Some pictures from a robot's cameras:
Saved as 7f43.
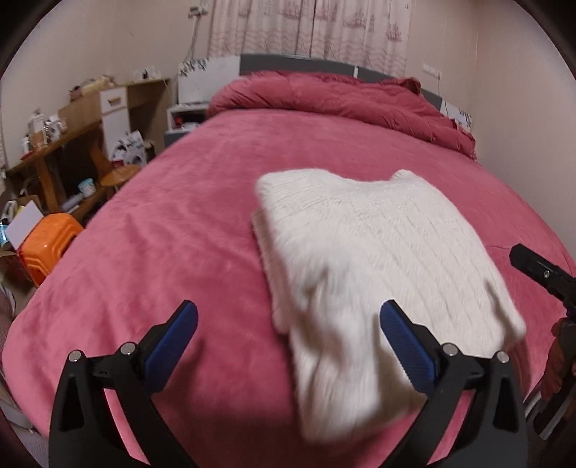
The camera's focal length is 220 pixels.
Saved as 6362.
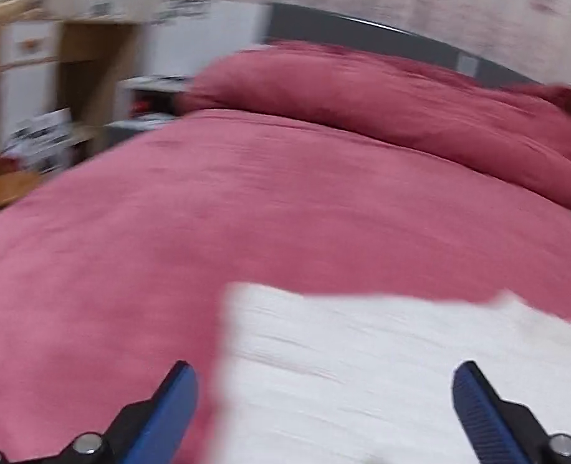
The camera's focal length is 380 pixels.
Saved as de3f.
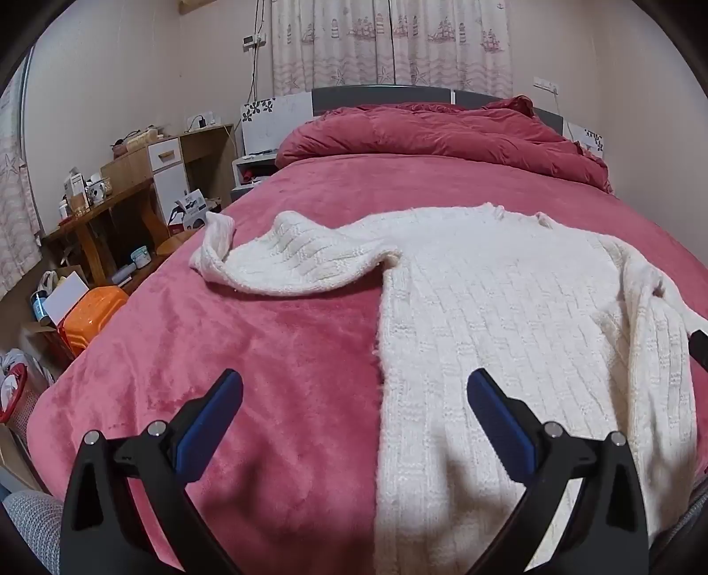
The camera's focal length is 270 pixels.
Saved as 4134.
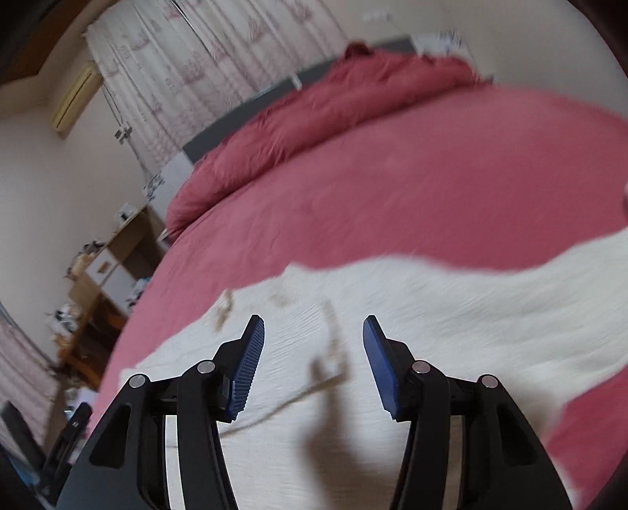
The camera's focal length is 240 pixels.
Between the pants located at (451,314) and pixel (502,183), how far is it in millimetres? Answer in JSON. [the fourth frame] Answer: {"answer_mm": 223}
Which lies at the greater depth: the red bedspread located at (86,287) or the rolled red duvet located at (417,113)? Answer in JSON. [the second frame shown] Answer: {"answer": "rolled red duvet"}
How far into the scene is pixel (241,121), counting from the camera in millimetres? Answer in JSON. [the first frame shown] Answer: {"answer_mm": 655}
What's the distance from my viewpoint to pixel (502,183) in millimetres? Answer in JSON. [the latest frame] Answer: {"answer_mm": 236}
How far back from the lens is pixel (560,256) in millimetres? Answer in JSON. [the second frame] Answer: {"answer_mm": 501}
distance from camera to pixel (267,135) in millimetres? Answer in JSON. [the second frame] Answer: {"answer_mm": 737}
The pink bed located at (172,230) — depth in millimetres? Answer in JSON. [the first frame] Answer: {"answer_mm": 226}
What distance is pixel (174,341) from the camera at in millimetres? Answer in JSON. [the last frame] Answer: {"answer_mm": 299}
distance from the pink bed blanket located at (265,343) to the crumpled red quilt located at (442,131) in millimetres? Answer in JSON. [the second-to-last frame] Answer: {"answer_mm": 1119}
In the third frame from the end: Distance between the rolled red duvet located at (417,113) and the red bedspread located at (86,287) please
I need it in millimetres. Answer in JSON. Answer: {"answer_mm": 911}
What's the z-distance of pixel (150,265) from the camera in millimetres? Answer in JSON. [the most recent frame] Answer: {"answer_mm": 1946}
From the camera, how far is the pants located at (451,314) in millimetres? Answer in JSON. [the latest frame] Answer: {"answer_mm": 151}
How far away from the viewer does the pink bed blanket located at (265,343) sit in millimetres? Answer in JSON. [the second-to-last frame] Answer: {"answer_mm": 217}
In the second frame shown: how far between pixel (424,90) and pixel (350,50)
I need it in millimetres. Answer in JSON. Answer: {"answer_mm": 509}
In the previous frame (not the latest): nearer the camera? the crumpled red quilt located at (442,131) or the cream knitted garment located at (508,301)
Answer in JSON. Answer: {"answer": "cream knitted garment"}
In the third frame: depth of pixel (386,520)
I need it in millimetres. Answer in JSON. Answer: {"answer_mm": 102}
